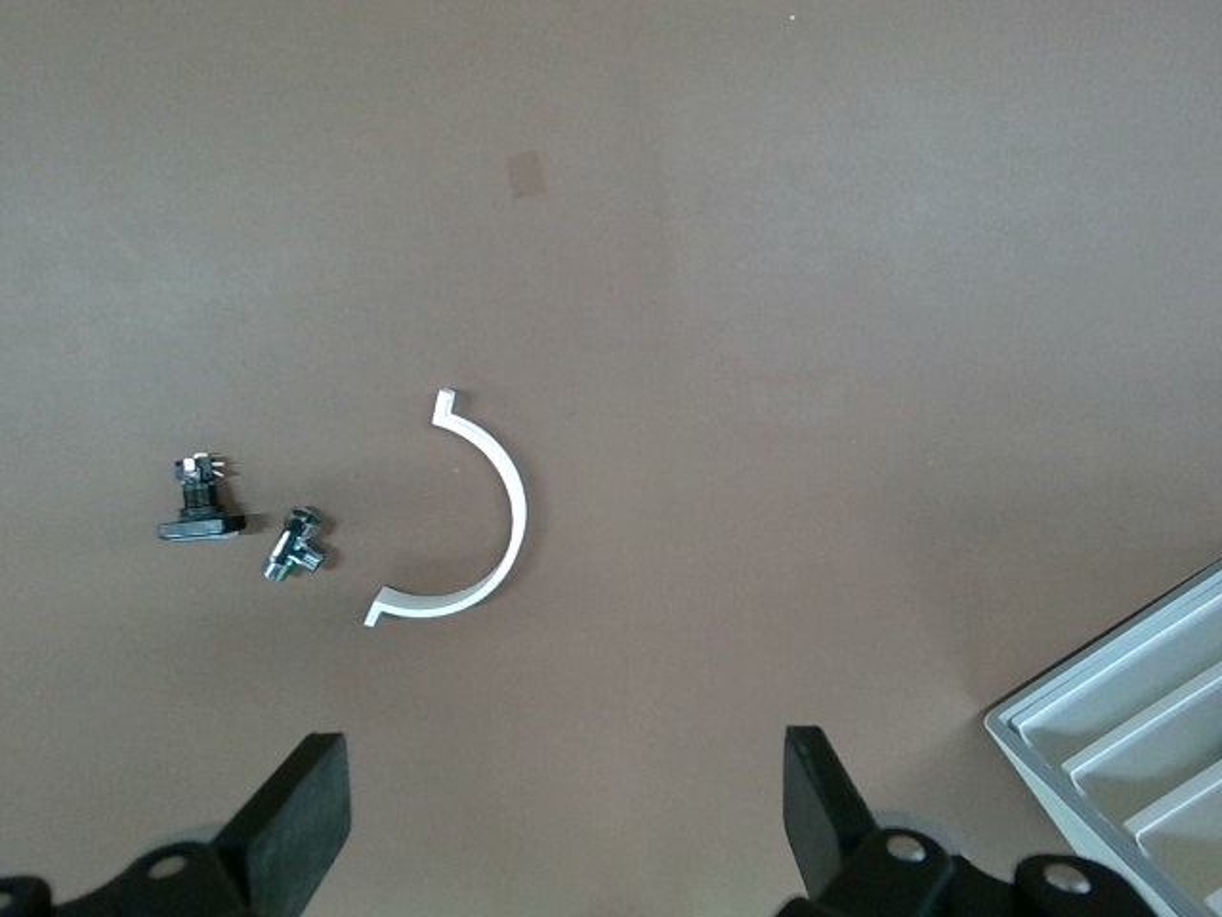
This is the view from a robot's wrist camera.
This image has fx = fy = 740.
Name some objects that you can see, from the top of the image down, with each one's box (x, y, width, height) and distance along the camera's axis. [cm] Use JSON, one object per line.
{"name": "white curved plastic part", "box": [365, 390, 162, 237], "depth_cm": 58.3}
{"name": "black mechanical part", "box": [158, 453, 88, 88], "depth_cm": 56.1}
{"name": "silver metal fitting", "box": [263, 506, 64, 75], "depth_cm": 57.2}
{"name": "gray plastic tray", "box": [985, 562, 237, 355], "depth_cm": 51.3}

